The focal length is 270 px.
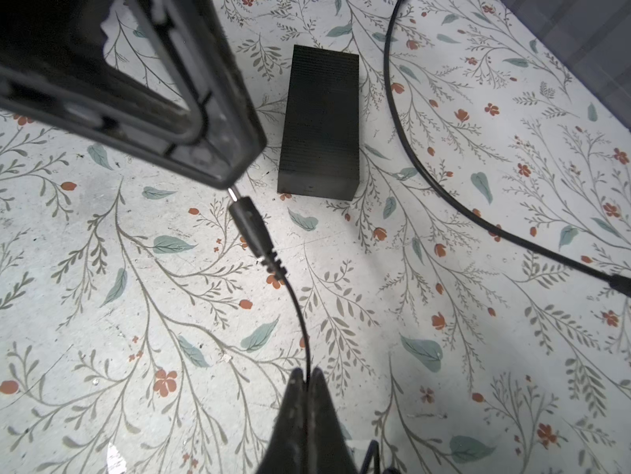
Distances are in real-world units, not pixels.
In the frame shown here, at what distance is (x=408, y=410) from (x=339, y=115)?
22.1 centimetres

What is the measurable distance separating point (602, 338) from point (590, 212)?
11.4 centimetres

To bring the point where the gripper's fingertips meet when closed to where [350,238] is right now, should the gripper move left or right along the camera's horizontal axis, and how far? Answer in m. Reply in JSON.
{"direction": "right", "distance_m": 0.032}

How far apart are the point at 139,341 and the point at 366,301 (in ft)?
0.534

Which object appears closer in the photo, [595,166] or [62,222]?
[62,222]

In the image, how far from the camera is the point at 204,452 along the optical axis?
16.4cm

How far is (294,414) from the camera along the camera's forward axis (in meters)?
0.071

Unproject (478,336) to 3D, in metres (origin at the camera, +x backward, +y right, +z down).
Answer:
(-0.211, 0.125, 0.072)

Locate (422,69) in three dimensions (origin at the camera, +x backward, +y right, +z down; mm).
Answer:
(-307, 123, -181)

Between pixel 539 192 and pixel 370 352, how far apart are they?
8.99 inches

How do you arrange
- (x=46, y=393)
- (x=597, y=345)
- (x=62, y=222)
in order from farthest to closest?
1. (x=597, y=345)
2. (x=62, y=222)
3. (x=46, y=393)

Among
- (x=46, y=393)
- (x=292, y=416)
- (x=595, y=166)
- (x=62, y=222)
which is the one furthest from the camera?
(x=595, y=166)

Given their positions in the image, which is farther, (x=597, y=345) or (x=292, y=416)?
(x=597, y=345)

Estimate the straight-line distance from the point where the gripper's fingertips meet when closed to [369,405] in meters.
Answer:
0.115

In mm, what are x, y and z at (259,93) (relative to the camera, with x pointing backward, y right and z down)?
(-264, -57, -135)

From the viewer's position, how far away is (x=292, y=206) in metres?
0.227

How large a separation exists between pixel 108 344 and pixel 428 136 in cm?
31.8

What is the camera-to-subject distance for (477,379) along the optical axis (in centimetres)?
20.1

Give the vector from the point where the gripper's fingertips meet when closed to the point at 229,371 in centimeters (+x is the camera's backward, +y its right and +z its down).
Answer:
(-8.5, -5.4, 3.6)

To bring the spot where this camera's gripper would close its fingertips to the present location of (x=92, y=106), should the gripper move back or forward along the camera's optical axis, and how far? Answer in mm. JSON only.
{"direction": "back", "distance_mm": 38}

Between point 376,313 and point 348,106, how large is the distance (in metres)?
0.170

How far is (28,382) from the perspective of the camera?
0.163 metres

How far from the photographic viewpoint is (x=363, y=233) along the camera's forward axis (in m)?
0.228

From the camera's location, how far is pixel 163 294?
190mm

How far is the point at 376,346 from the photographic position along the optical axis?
0.199 m

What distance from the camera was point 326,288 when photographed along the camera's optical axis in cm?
20.8
